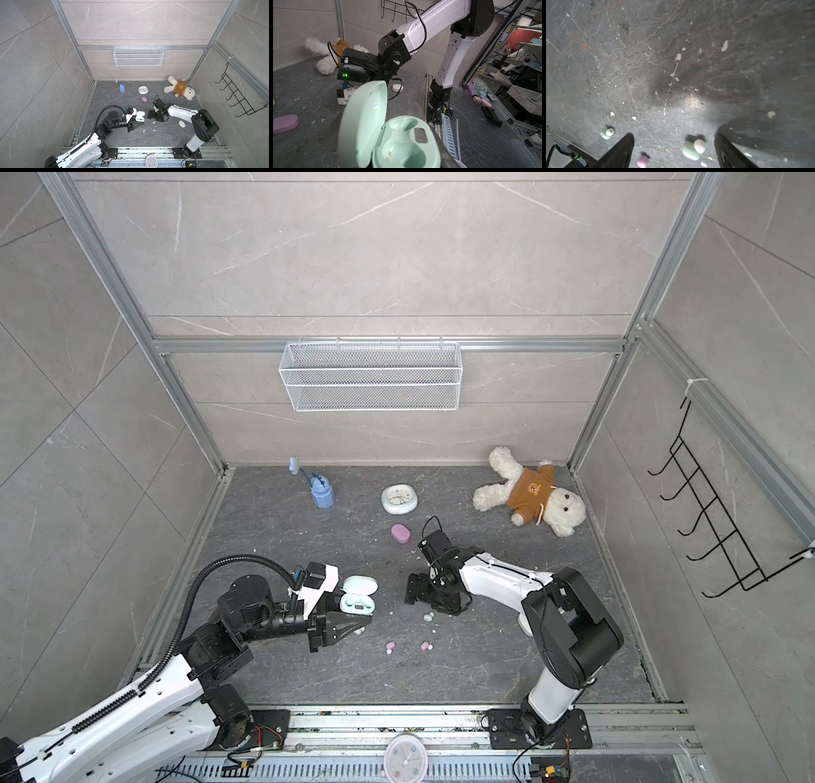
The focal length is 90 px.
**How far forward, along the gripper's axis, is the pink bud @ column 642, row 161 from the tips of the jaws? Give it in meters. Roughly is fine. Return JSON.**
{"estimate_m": 0.03}

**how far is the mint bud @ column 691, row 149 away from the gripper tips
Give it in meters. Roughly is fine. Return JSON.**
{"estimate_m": 0.03}

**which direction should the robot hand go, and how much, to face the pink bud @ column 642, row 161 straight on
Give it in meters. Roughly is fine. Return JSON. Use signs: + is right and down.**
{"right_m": -0.05, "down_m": 0.09}

